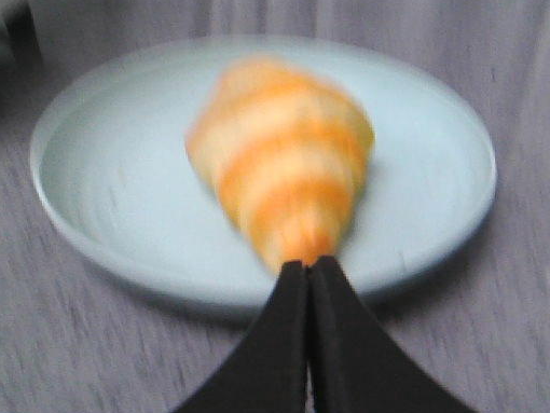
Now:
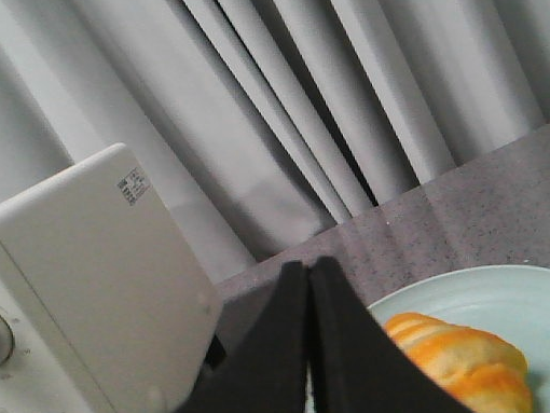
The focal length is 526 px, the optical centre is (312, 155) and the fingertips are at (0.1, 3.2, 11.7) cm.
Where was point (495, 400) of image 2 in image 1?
[336, 156]
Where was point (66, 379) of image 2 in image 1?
out of view
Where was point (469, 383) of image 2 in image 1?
[321, 129]
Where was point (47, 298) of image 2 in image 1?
out of view
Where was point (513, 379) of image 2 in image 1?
[359, 150]
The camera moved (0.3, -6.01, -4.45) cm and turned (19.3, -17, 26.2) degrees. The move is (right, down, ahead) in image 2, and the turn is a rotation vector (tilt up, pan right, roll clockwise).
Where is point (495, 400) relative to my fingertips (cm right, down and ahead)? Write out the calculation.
Match in image 1: (336, 156)
Lens distortion: small
With the camera's turn undone = (336, 156) rotated by (-19.3, 17, -26.2) degrees = (542, 290)
Parallax in y = 290 − 400 = -110 px
Pixels from centre = 290 − 155 = 135 px
Depth = (focal length × move down − pixels from centre × move ahead) ÷ parallax = (526 × (-6.01) − 135 × (-4.45)) ÷ (-110) = (-3161.26 − (-600.75)) ÷ (-110) = -2560.51 ÷ (-110) = 23.3 cm
Right of the camera ≈ 8.0 cm
Down from the camera ≈ 10.7 cm
From the fingertips = (right, down, depth) − fingertips = (8.0, 10.7, 23.3) − (0.1, 3.2, 11.7) = (7.9, 7.5, 11.6) cm
Between the fingers? no
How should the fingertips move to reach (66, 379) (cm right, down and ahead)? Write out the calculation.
Match in image 1: out of view, so can't triangulate
Estimated depth ≈ 28.3 cm
Right of the camera ≈ -13.1 cm
Down from the camera ≈ 11.9 cm
From the fingertips = (right, down, depth) − fingertips = (-13.1, 11.9, 28.3) − (0.1, 3.2, 11.7) = (-13.2, 8.7, 16.6) cm
Between the fingers? no
